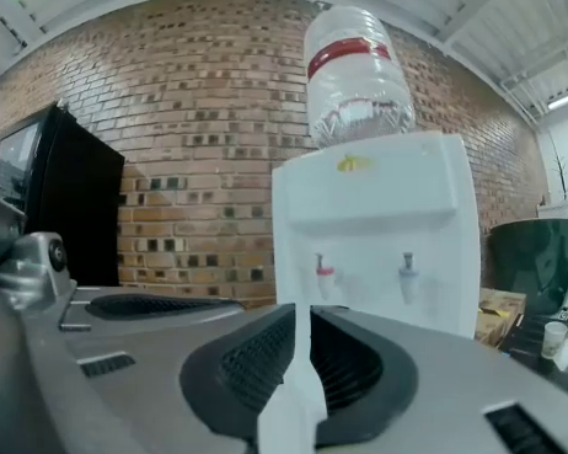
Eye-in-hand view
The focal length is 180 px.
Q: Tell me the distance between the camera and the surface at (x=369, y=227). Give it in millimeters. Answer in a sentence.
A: The surface at (x=369, y=227) has a depth from the camera of 239 millimeters.
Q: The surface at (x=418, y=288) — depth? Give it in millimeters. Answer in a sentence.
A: The camera is separated from the surface at (x=418, y=288) by 206 millimeters.
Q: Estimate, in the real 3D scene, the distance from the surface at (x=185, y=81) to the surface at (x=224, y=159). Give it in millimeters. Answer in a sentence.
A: The surface at (x=224, y=159) lies at a distance from the surface at (x=185, y=81) of about 455 millimeters.
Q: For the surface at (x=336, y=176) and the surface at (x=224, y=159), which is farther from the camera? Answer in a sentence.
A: In terms of distance to the camera, between the surface at (x=336, y=176) and the surface at (x=224, y=159) the larger belongs to the surface at (x=224, y=159).
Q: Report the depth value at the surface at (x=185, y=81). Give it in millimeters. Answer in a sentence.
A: The estimated depth of the surface at (x=185, y=81) from the camera is 657 millimeters.
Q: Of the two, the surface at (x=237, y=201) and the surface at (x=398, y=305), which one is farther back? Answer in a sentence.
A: Of the pair the surface at (x=237, y=201) and the surface at (x=398, y=305), the one farther out is the surface at (x=237, y=201).
